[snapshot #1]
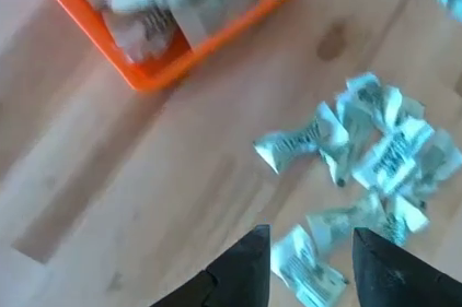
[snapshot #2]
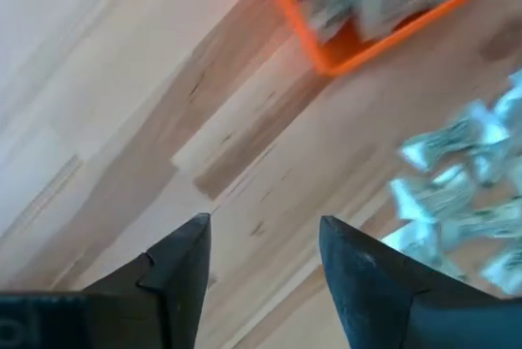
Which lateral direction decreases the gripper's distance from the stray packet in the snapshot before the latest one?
right
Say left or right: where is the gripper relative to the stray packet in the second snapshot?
left
